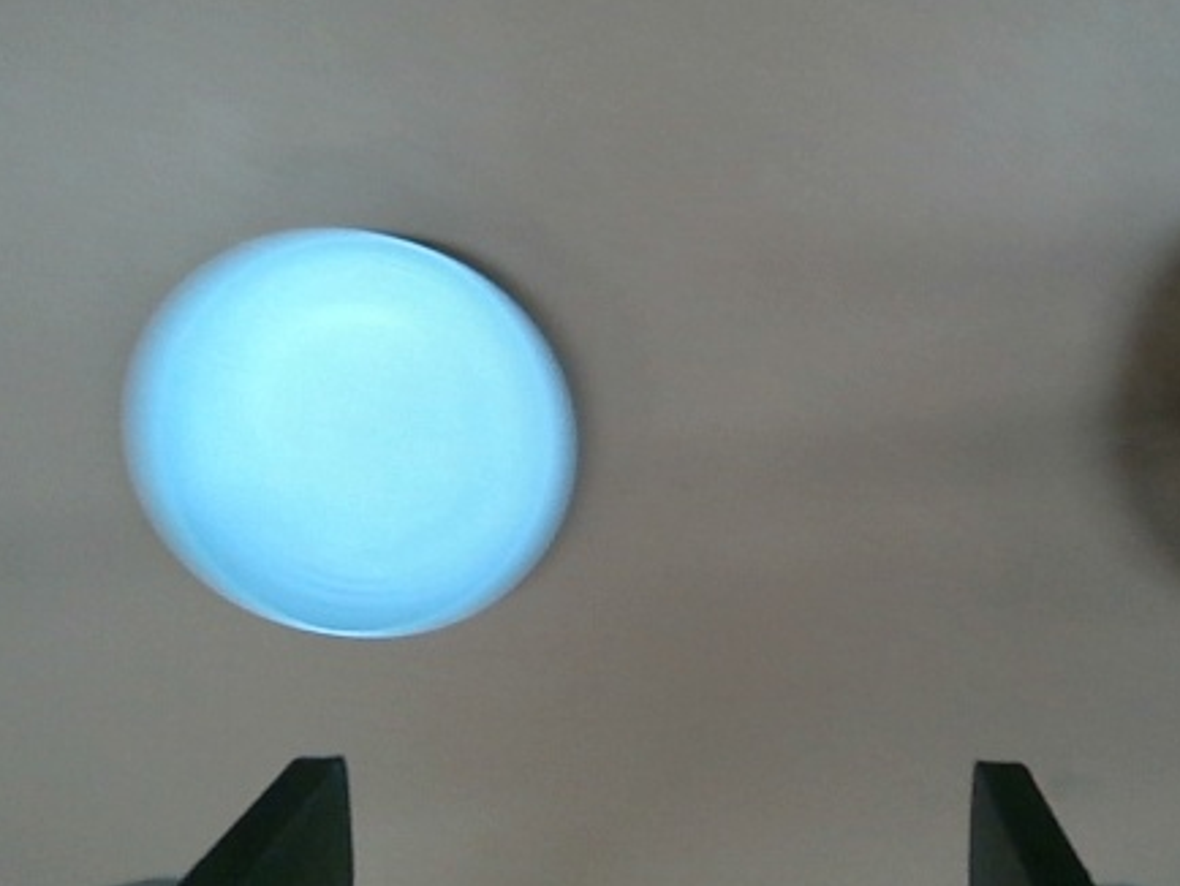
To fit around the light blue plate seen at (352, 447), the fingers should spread 20.9 cm.
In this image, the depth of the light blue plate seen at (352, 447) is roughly 51.5 cm.
